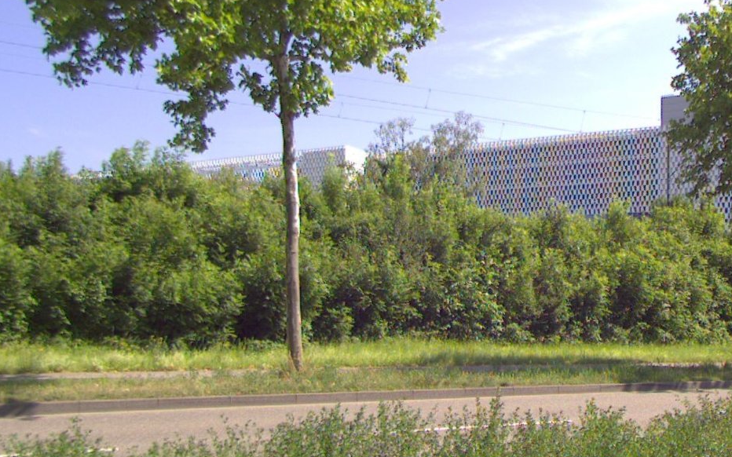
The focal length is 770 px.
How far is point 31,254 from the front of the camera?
73.1 feet

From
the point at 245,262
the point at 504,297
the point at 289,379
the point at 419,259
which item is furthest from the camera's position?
the point at 419,259

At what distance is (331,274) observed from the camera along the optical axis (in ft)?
88.6

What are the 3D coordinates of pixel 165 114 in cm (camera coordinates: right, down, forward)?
(-396, -217, 1682)

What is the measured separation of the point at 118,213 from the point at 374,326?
9279 mm

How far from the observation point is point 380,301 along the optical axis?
26912mm

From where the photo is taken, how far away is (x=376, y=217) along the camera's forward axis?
103 feet

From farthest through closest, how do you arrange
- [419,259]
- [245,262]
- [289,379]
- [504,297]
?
[419,259] → [504,297] → [245,262] → [289,379]

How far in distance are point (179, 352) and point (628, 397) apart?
1099 cm

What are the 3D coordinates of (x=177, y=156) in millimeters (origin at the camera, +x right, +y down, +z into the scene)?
(-7057, -2541, 31670)

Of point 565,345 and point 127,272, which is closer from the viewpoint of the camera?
point 127,272

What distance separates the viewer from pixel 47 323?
75.8ft

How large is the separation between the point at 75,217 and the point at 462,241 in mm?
13001

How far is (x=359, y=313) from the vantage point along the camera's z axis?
26806 mm

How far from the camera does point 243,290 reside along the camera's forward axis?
81.8ft

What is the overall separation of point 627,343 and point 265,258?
13.1 m

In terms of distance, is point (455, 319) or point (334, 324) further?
point (455, 319)

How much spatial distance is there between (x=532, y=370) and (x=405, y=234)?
15770mm

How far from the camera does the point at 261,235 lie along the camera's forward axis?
90.0 ft

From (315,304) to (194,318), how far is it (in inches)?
161

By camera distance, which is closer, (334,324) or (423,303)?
(334,324)

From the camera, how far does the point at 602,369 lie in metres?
15.2

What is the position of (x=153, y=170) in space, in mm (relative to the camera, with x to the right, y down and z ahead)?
(-7546, -1931, 30138)
